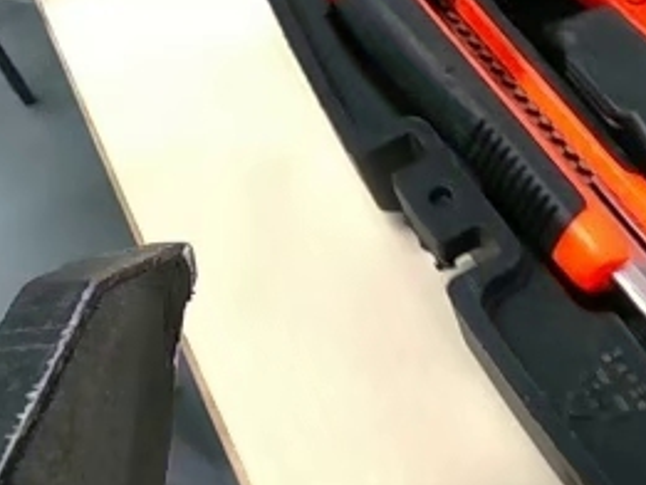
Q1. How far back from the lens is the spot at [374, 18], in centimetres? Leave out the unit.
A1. 21.9

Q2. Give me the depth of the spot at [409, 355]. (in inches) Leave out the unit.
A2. 8.1

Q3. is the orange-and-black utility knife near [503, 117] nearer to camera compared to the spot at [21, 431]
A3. no

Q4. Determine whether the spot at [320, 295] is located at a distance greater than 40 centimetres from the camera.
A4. no

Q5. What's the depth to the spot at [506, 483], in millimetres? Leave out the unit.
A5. 187

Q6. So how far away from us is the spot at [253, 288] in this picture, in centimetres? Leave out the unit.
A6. 22.1

